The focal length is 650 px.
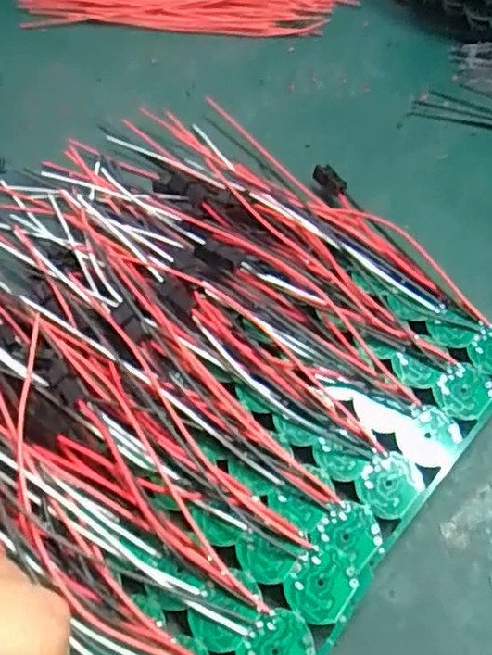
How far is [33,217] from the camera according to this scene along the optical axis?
29.4cm

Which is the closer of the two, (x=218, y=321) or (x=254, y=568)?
(x=254, y=568)

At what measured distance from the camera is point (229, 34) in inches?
14.23

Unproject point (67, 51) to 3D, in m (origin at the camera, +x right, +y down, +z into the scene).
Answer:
(-0.102, -0.158, 0.368)

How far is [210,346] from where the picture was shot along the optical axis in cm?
23.5

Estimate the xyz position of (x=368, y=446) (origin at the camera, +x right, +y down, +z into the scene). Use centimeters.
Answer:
(4.1, 3.9, 21.6)

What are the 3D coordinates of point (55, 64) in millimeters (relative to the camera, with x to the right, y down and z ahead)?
(-106, -147, 362)

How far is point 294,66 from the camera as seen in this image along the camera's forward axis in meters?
0.34

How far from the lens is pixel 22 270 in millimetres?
272

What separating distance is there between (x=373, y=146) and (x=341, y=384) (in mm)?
134

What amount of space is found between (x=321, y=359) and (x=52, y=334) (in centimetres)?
9.6

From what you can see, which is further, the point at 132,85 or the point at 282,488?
the point at 132,85

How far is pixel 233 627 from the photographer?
0.625 feet

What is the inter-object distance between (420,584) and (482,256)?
13.4 centimetres

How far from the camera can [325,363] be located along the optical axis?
23.1 cm

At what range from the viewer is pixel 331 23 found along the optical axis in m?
0.35

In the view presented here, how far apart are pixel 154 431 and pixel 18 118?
20.3 cm

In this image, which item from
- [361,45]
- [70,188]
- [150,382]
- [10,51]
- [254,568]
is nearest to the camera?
[254,568]

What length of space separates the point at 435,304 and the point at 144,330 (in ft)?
0.36

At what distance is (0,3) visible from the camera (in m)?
0.40

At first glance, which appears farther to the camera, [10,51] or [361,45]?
[10,51]

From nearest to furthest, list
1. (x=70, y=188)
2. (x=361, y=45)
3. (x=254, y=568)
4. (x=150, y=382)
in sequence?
(x=254, y=568)
(x=150, y=382)
(x=70, y=188)
(x=361, y=45)

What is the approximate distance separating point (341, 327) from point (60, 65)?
0.774 ft
